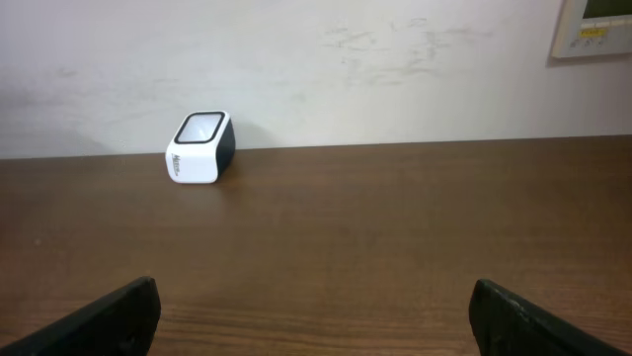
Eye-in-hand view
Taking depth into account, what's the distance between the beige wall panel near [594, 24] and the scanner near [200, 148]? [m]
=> About 0.632 meters
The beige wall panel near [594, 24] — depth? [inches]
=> About 18.8 inches
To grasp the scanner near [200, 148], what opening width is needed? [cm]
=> About 11.6 centimeters
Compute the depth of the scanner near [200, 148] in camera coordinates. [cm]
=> About 51.7 centimeters
